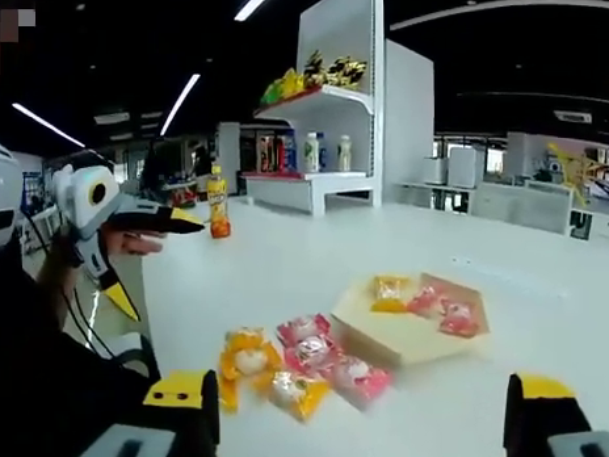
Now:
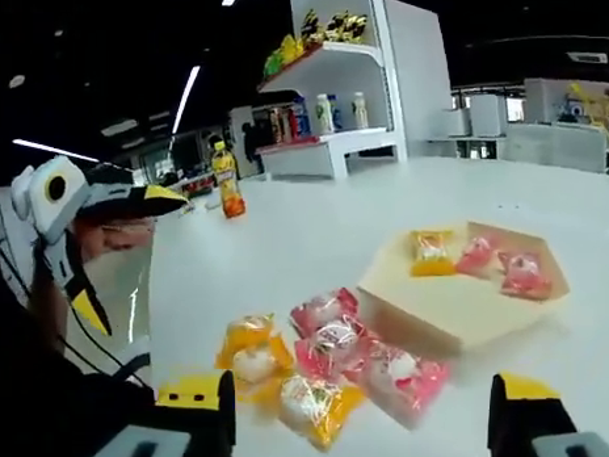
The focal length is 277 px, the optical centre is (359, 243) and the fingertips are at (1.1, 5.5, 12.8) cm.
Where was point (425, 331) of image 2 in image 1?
[378, 349]
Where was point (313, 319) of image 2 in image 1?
[295, 334]
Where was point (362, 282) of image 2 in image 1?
[334, 311]
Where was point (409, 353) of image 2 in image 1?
[364, 362]
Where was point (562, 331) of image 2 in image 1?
[482, 360]
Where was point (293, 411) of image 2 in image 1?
[281, 394]
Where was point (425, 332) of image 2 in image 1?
[378, 350]
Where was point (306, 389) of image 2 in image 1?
[292, 380]
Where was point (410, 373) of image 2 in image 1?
[364, 375]
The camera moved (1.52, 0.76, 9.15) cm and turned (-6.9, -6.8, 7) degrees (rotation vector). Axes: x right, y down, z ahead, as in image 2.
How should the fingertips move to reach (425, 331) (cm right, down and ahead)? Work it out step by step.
Match in image 1: (378, 349)
Lens distortion: too large to triangulate
Estimated depth: about 20.1 cm
Right of the camera: about 5.1 cm
Down from the camera: about 6.7 cm
From the fingertips = (right, down, depth) - fingertips = (5.1, 6.7, 20.1) - (1.1, 5.5, 12.8) = (4.0, 1.2, 7.3) cm
Between the fingers? no
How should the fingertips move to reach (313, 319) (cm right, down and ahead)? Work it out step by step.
Match in image 1: (295, 334)
Lens distortion: small
Without the rotation = (295, 334) rotated by (6.9, 6.8, -7) degrees = (339, 302)
Shift in x = 339 - 313 = 26 px
Pixels from centre = 339 - 359 = -20 px
Depth = (focal length * move right - pixels from centre * move ahead) / shift = (277 * 1.52 - (-20) * 9.15) / 26 = (421.04 - (-183)) / 26 = 604.04 / 26 = 23.2 cm
Right of the camera: about -4.1 cm
Down from the camera: about 6.6 cm
From the fingertips = (right, down, depth) - fingertips = (-4.1, 6.6, 23.2) - (1.1, 5.5, 12.8) = (-5.2, 1.1, 10.4) cm
Between the fingers? no
